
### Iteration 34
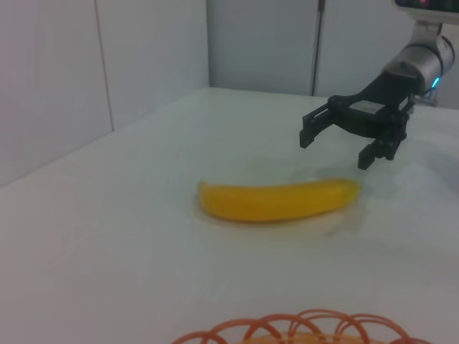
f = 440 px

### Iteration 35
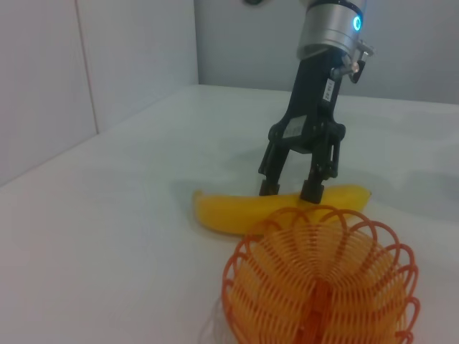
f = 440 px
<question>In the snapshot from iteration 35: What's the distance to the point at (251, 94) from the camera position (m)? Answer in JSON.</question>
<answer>{"estimate_m": 0.885}</answer>
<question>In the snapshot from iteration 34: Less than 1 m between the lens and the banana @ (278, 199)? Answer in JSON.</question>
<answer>{"estimate": true}</answer>
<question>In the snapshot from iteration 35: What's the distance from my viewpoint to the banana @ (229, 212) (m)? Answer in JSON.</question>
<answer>{"estimate_m": 0.421}</answer>
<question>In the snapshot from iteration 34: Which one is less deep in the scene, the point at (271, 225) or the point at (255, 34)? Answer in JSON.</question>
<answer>{"estimate": "point at (271, 225)"}</answer>
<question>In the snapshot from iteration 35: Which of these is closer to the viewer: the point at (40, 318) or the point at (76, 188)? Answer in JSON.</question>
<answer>{"estimate": "point at (40, 318)"}</answer>
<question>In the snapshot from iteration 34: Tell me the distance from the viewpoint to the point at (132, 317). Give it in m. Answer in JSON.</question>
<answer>{"estimate_m": 0.344}</answer>
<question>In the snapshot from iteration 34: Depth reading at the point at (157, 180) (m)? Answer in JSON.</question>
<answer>{"estimate_m": 0.570}</answer>
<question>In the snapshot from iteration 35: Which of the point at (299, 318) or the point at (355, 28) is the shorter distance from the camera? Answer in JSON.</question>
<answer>{"estimate": "point at (299, 318)"}</answer>
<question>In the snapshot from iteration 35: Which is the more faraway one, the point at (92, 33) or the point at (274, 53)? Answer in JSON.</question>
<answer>{"estimate": "point at (274, 53)"}</answer>
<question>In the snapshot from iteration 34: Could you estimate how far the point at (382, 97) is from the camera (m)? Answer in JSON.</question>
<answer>{"estimate_m": 0.508}</answer>
